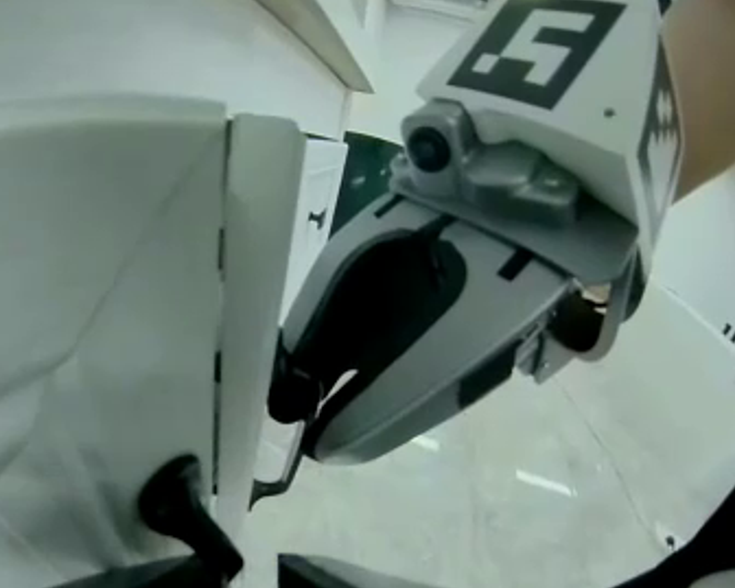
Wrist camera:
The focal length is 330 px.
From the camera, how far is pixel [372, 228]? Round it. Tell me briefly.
14 cm from the camera.
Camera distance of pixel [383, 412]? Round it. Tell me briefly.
Depth: 10 cm.
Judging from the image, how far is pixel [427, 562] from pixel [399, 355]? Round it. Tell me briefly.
Looks like 74 cm.
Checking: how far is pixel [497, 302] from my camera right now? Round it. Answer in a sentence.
It's 10 cm away.
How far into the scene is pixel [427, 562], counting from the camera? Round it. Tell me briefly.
Maybe 58 cm.
